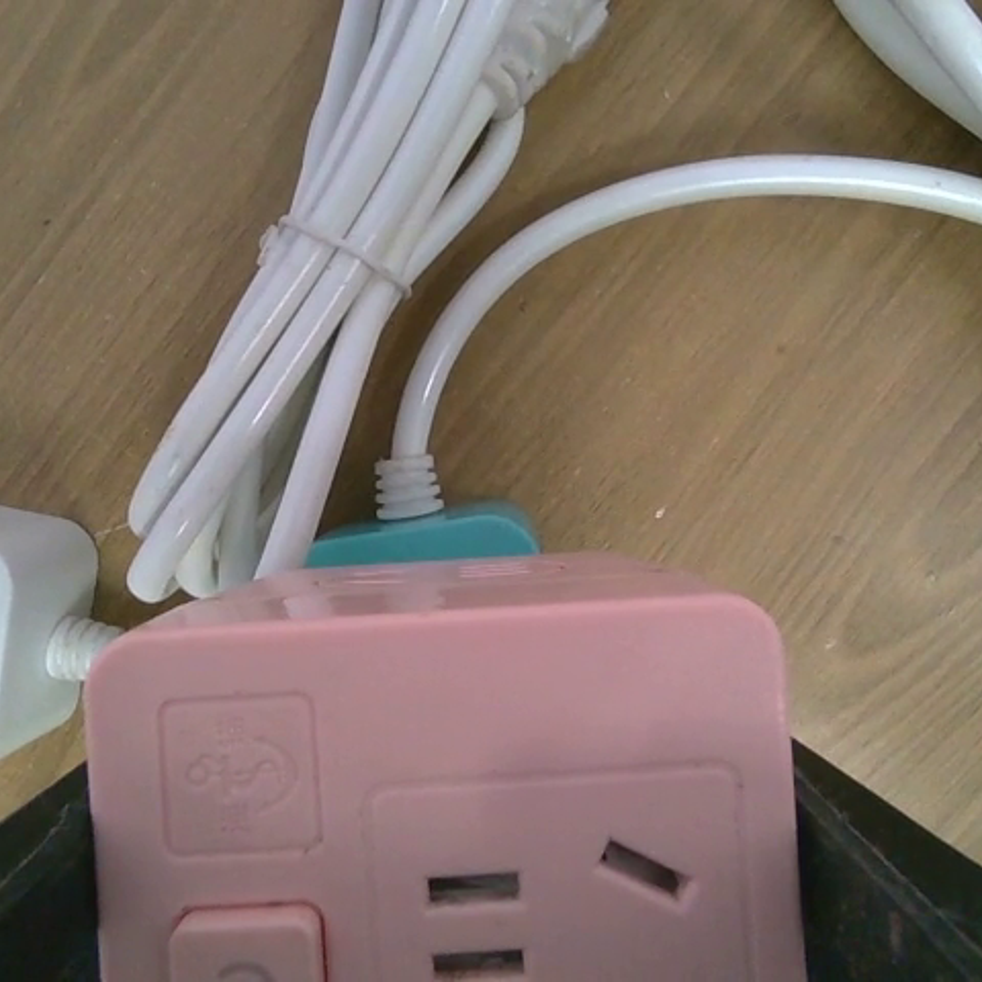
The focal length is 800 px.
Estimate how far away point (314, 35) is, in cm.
16.8
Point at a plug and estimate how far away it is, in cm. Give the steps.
Position in the image: (483, 768)
Edge pixels: (88, 768), (790, 768)
Size in the image = 790 - 88 = 702 px
Actual size ≈ 6.1 cm
Distance = focal length × actual size / size in the image = 800 × 6.1 / 702 = 7.0 cm
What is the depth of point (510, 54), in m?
0.15
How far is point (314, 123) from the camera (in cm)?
15.3
